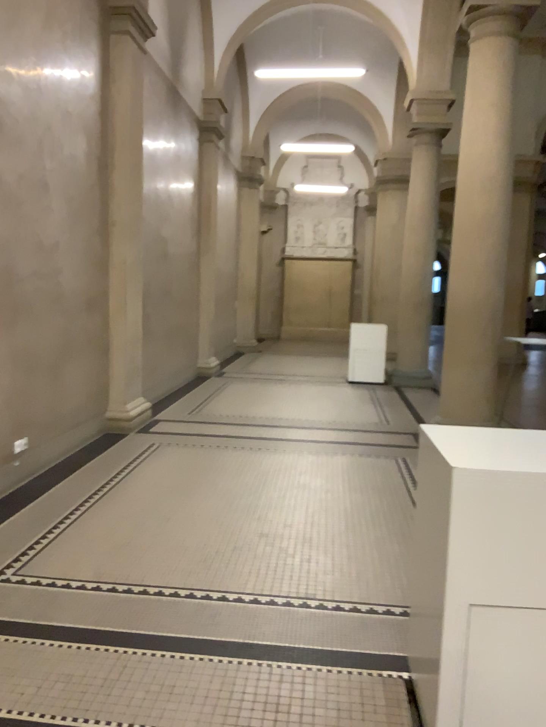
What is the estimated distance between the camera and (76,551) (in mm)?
3412

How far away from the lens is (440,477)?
194 cm

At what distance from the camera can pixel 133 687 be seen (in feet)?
7.41

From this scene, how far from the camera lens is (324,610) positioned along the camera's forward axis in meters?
2.85

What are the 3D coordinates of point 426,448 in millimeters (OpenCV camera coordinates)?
(535, 307, 2135)

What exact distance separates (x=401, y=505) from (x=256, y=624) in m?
1.85

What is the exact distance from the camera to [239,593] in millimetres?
2980

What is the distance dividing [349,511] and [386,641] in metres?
1.57

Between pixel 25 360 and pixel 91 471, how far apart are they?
997 millimetres

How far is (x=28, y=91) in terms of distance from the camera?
4.35 metres

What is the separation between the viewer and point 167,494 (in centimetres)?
437

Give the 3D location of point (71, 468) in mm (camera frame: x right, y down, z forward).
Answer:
(-1613, 853, 4832)

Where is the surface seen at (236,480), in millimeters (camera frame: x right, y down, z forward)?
(-298, 928, 4754)

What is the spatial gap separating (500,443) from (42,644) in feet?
6.54

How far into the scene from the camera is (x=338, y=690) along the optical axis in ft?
7.50

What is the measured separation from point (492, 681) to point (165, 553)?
2.00 m

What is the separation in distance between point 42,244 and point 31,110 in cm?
95

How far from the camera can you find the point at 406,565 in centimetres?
306
